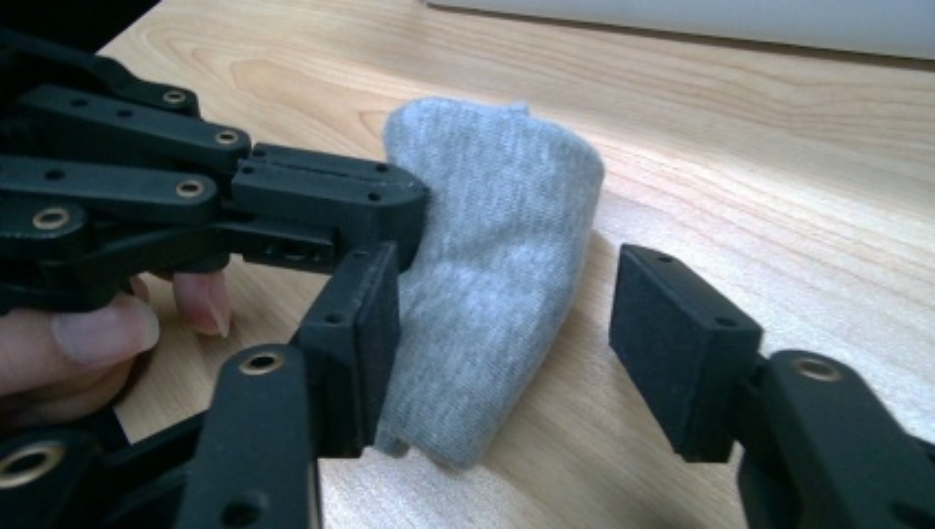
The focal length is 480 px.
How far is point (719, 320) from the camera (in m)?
0.066
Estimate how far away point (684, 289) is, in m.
0.074
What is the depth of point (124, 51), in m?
0.348
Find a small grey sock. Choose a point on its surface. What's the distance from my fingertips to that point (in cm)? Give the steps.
Where the fingertips would meet: at (504, 292), depth ≈ 11.2 cm
Small grey sock: at (510, 173), depth ≈ 10.1 cm
Forward = object depth - fingertip depth = 10.1 - 11.2 = -1.1 cm
Right of the fingertips ≈ 0.0 cm
Down from the fingertips ≈ -2.6 cm
Straight-line distance = sqrt(forward^2 + right^2 + down^2) = sqrt((-1.1)^2 + 0.0^2 + (-2.6)^2) = 2.8 cm
